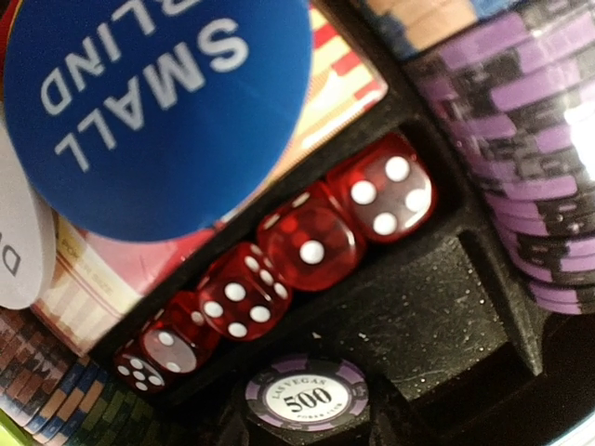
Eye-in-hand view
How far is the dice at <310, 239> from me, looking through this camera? approx. 0.055 m
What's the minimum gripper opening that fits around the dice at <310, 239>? approx. 0.016 m
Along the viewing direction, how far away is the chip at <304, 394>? approx. 0.086 m
